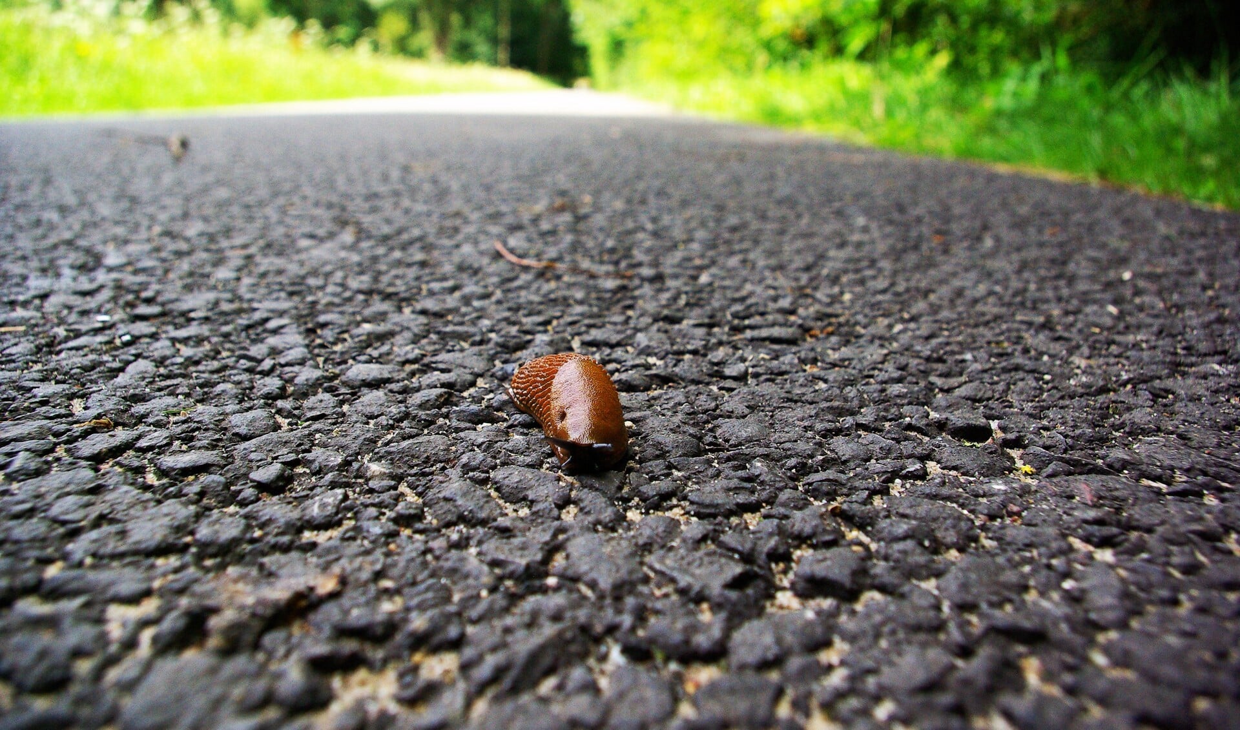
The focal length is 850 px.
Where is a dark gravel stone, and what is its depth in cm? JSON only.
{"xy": [98, 585], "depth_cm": 12.8}
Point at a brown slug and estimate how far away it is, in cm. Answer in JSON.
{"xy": [573, 409], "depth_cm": 17.0}
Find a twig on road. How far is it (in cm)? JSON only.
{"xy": [555, 264], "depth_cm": 30.4}
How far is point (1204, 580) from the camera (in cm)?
13.3
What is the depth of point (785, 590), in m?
0.135
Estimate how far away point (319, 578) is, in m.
0.133
